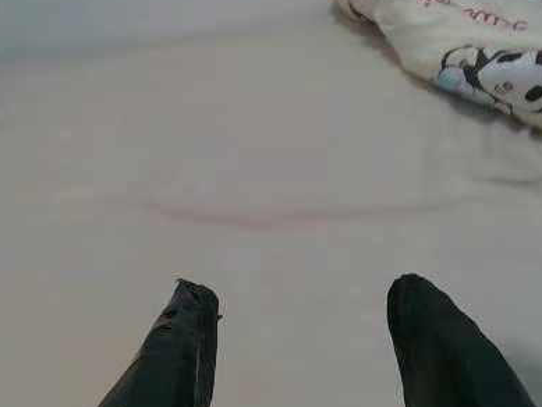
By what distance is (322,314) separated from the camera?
16.53 inches

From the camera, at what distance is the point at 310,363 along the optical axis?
1.253 feet

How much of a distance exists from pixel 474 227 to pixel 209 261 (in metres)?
0.232

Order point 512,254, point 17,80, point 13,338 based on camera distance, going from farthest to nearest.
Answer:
point 17,80 > point 512,254 > point 13,338

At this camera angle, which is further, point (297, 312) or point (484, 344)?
point (297, 312)

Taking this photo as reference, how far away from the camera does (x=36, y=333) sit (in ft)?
1.325

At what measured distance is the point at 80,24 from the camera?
854 mm

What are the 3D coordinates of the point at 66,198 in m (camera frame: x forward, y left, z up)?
(0.545, 0.198, 0.005)

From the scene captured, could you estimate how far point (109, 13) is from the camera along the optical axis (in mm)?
858

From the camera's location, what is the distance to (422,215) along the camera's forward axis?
519 millimetres

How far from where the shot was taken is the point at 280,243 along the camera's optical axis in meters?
0.488

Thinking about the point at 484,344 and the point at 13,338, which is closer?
the point at 484,344

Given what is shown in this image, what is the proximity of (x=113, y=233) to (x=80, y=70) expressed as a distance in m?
0.400

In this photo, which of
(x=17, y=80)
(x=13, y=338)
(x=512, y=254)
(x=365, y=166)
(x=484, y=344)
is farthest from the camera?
(x=17, y=80)

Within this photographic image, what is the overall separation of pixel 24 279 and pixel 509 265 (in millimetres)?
392

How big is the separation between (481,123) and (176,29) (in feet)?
1.597

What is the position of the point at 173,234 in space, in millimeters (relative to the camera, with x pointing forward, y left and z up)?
(498, 86, -28)

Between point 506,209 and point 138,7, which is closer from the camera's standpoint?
point 506,209

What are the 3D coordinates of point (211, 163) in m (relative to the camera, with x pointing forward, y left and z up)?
(0.594, 0.062, 0.041)

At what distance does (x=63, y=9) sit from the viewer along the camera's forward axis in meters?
0.839

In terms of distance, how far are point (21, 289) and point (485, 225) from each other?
395mm

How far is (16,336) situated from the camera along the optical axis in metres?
0.401

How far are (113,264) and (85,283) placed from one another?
30mm
